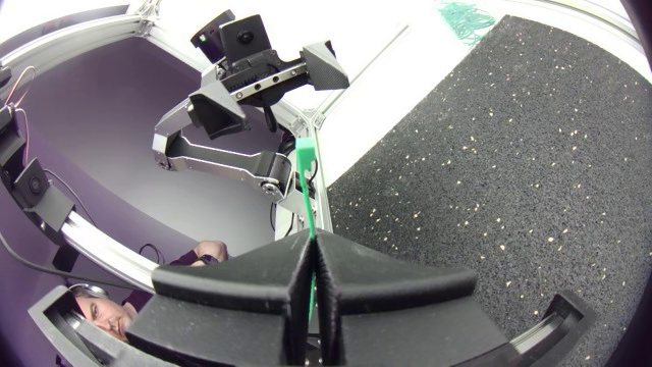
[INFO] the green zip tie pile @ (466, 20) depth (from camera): 336mm
